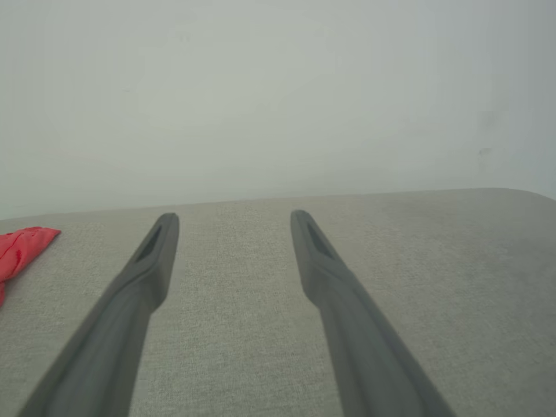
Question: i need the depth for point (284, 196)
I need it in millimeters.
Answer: about 679 millimeters

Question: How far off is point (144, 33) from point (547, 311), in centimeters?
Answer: about 66.5 centimeters

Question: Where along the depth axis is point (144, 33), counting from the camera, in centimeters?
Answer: about 46.0 centimeters

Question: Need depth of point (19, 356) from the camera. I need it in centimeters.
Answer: about 20.0 centimeters

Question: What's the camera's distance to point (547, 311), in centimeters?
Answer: about 29.1 centimeters

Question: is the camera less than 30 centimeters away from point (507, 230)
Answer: no

